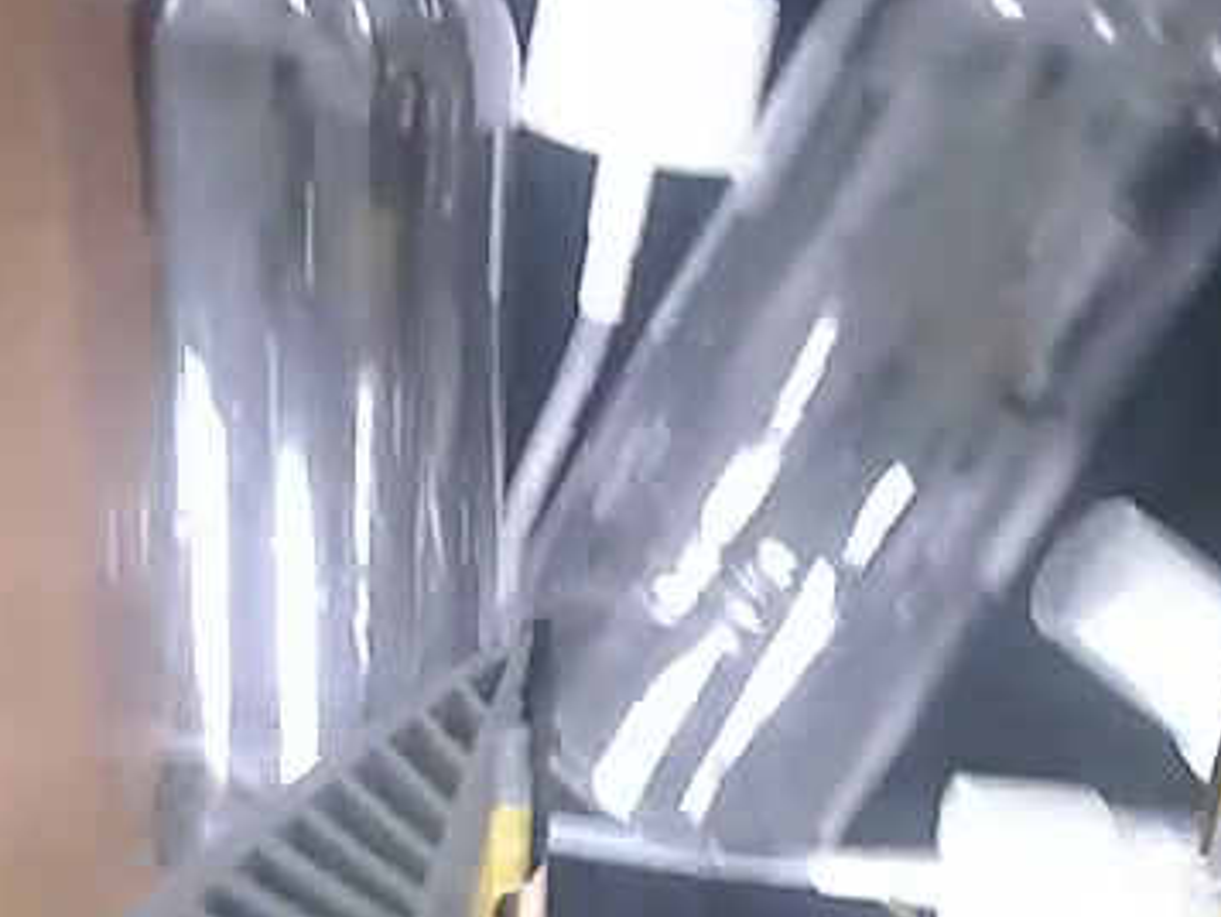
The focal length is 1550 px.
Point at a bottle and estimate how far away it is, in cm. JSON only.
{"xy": [285, 29], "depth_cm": 14.2}
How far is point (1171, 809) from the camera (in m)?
0.194
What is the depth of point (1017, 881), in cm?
18.4
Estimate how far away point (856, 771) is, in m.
0.194
